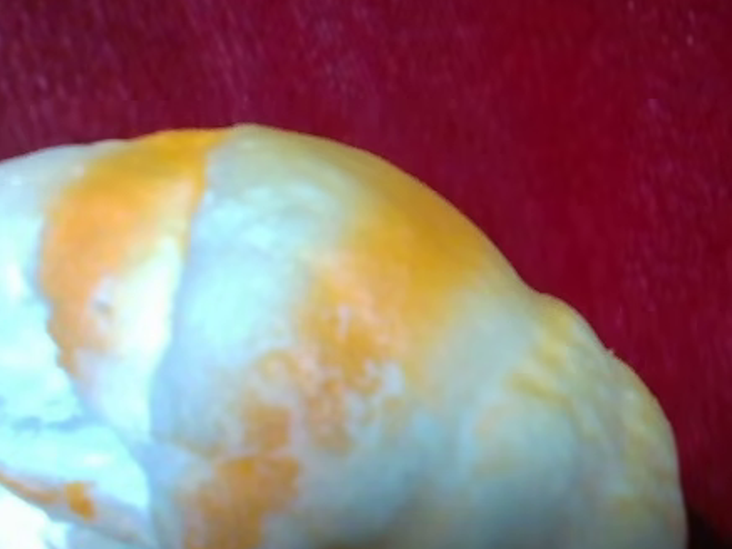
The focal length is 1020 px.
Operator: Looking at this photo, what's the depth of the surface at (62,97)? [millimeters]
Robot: 136 mm.
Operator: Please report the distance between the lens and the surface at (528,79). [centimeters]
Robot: 13.7 cm.
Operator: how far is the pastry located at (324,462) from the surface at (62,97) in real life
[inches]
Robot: 3.0 in.
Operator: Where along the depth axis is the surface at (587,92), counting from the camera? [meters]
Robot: 0.137 m.
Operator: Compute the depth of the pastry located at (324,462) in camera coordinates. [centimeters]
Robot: 8.0 cm.
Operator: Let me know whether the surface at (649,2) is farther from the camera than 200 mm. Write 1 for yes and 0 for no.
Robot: 0
